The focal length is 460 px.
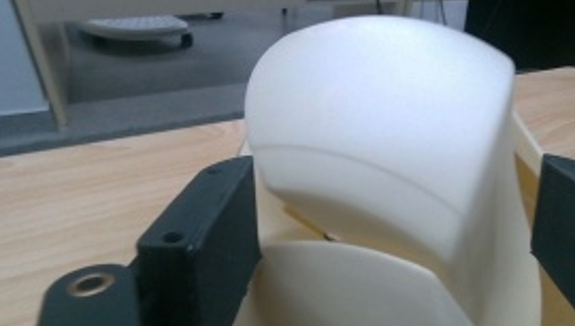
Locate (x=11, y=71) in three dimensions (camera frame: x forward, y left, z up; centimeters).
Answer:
(135.1, 73.5, 24.7)

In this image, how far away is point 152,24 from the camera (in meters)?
1.831

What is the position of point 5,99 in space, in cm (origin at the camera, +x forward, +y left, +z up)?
(139.2, 77.4, 17.7)

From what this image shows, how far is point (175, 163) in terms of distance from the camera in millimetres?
406

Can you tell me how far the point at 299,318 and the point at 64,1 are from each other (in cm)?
141.1

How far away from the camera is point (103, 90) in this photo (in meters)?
1.639

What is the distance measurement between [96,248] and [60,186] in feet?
0.261

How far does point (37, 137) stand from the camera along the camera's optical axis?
1432 mm

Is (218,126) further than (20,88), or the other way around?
(20,88)

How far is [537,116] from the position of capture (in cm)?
48.2

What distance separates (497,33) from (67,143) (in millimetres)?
1368

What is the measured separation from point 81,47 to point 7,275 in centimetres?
176.6

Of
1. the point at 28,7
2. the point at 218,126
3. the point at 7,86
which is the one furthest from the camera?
the point at 7,86

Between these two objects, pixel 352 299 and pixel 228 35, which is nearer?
pixel 352 299

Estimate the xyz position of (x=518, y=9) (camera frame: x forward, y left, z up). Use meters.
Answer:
(1.348, -0.717, 0.477)

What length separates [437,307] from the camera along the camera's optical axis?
7.4 cm

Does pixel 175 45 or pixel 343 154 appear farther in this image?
pixel 175 45

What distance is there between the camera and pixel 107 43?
192.0 centimetres

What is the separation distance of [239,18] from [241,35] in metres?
0.200

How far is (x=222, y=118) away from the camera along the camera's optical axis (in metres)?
1.524

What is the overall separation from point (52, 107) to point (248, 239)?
1.518 metres

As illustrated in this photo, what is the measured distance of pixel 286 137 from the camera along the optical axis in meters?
0.097

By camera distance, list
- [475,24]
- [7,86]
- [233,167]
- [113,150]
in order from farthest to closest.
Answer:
[475,24]
[7,86]
[113,150]
[233,167]
